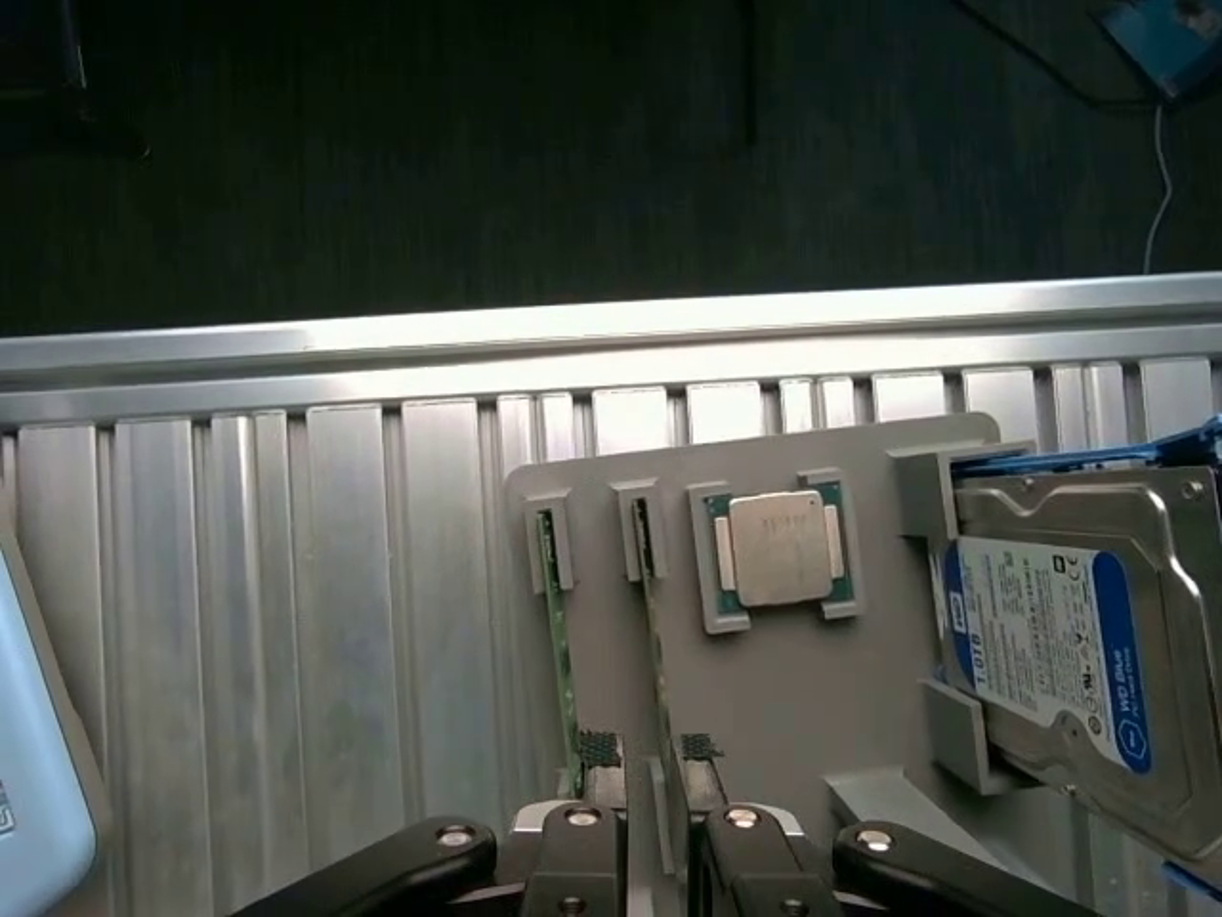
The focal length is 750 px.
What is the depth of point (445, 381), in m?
0.315
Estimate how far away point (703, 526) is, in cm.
29.5
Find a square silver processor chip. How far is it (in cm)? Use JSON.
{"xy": [778, 530], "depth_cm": 29.2}
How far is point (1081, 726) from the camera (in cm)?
21.6
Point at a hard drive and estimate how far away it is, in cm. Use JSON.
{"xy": [1079, 574], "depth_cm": 20.9}
